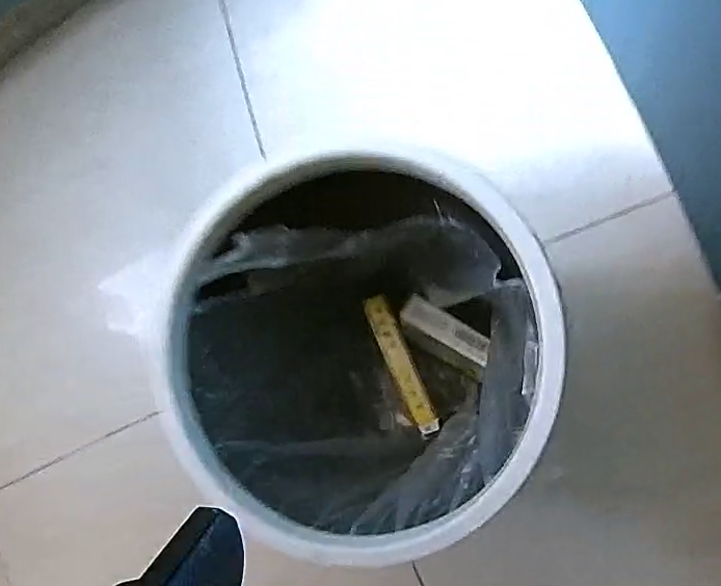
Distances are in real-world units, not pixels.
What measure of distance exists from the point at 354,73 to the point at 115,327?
0.404m

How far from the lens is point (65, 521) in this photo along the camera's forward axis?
725 mm

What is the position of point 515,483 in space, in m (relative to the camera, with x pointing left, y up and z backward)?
(-0.080, -0.102, -0.321)

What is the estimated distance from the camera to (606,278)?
0.577 metres

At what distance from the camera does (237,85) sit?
2.387 feet

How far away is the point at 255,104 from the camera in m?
0.716

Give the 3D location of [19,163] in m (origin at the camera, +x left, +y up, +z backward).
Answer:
(0.508, 0.189, -0.822)

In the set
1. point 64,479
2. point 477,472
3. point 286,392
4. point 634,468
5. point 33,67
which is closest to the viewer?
point 477,472

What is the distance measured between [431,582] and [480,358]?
9.59 inches

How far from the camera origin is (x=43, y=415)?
29.66 inches

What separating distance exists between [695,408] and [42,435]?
77.7 cm

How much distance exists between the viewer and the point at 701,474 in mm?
526

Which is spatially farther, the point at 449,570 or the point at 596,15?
the point at 449,570

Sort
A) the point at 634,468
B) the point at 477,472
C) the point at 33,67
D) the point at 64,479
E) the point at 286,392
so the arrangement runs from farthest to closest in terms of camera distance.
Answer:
the point at 33,67 > the point at 64,479 > the point at 634,468 > the point at 286,392 > the point at 477,472

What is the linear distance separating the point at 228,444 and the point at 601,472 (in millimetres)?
355

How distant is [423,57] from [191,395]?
17.54 inches

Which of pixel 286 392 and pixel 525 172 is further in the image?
pixel 525 172

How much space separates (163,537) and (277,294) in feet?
1.268

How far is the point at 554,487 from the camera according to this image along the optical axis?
56.6 centimetres

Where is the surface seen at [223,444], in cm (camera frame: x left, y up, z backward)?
(9.2, -9.7, -40.5)

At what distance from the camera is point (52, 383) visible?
29.66 inches

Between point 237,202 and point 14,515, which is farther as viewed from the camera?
point 14,515

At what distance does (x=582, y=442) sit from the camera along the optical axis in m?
0.564
